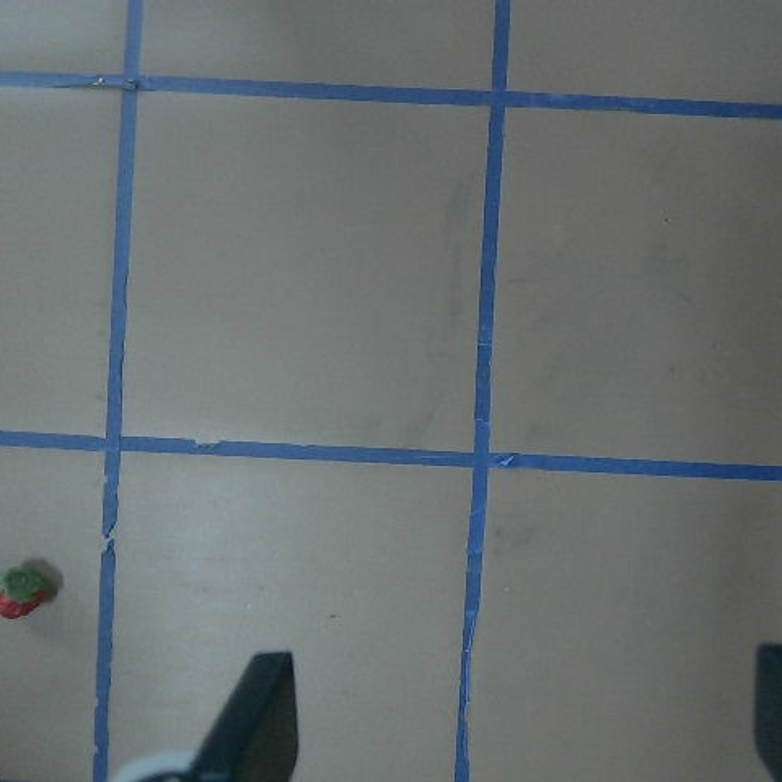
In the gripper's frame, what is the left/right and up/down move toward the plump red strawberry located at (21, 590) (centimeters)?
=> Left by 29.7 centimeters; down by 10.1 centimeters.
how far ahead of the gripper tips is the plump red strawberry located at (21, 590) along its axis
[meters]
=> 0.308 meters.
